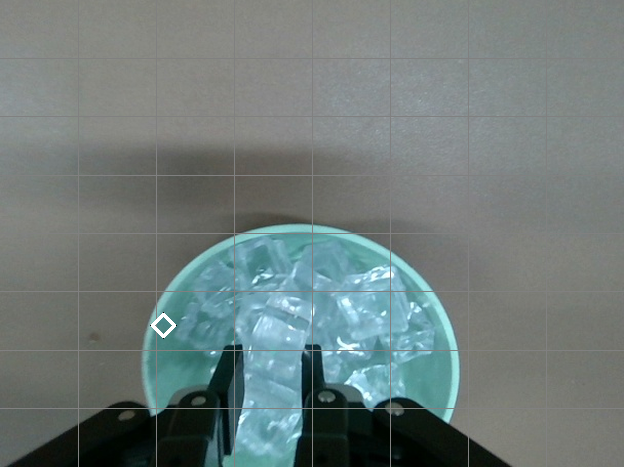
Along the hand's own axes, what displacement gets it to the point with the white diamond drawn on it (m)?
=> left: 0.049 m / up: 0.012 m / forward: 0.015 m
